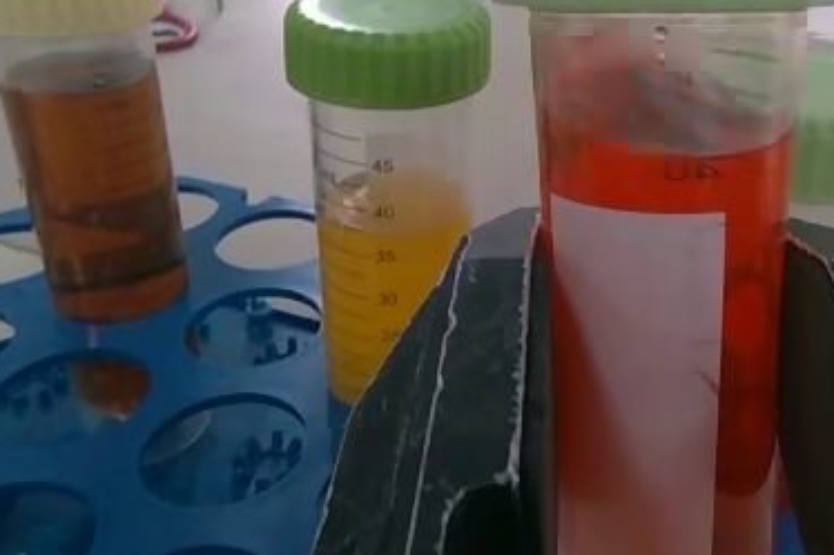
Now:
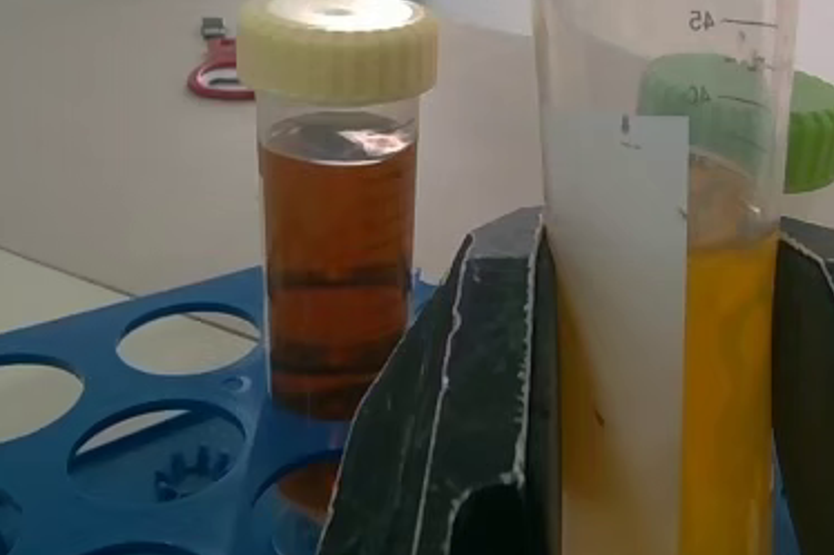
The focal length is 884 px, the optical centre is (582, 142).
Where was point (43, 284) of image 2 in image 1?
out of view
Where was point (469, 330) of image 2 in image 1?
on the gripper
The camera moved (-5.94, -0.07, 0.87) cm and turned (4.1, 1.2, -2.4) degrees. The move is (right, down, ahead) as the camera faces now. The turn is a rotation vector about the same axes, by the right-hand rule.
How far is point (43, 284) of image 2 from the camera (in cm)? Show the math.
Same point in image 1: out of view, so can't triangulate
Estimated depth ≈ 27.2 cm
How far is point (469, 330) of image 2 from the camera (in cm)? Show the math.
Same point in image 1: it moves with the camera, so can't triangulate
Estimated depth ≈ 6.8 cm
